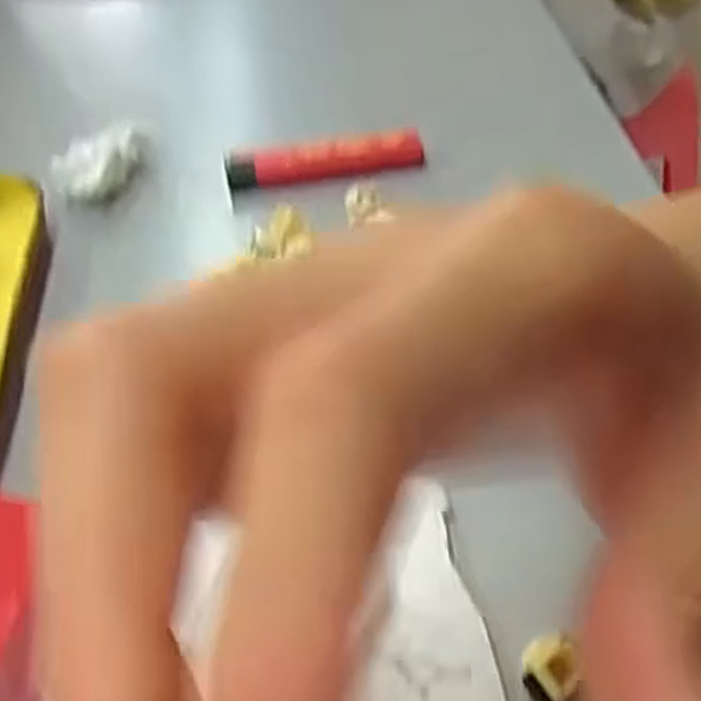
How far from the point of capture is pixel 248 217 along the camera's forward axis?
0.41 meters

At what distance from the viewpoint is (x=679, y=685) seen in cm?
9.8

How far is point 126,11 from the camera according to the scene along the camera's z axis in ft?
2.17

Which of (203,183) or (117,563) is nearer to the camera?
(117,563)

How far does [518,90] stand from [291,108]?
0.584 ft

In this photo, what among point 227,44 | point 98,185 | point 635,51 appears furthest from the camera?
point 635,51

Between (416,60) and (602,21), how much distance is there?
268mm

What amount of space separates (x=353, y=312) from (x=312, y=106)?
2.267 ft

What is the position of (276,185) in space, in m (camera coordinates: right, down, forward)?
(-0.029, -0.065, 0.408)

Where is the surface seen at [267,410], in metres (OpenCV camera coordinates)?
(-0.008, 0.006, 0.094)

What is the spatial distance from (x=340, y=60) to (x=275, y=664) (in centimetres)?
68.4

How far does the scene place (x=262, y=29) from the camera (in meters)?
0.69

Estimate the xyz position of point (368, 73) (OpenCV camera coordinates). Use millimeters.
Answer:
(14, -200, 746)

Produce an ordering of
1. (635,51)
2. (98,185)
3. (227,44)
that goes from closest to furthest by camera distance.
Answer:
(98,185)
(227,44)
(635,51)

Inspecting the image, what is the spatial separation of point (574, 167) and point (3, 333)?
2.118 feet

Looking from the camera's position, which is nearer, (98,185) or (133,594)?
(133,594)

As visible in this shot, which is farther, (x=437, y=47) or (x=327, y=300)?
(x=437, y=47)

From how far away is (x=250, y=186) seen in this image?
40.6 centimetres

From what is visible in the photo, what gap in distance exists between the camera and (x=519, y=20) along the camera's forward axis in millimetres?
723

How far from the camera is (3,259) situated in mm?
366

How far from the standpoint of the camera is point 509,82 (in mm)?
782

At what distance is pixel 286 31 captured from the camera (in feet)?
2.26
